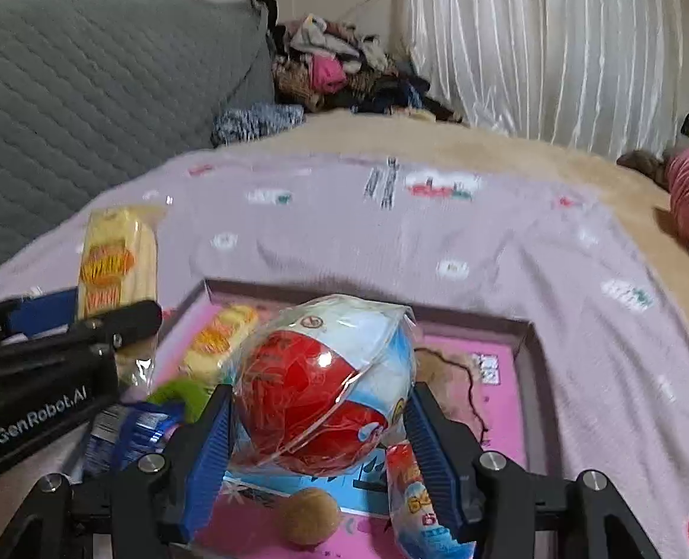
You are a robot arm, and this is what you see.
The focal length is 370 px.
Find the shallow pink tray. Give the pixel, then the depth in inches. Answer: (528,357), 10.6 inches
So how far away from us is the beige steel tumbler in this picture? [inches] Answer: not visible
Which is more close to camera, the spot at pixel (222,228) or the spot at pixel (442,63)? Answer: spot at pixel (222,228)
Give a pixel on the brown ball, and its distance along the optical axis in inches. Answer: (308,517), 6.2 inches
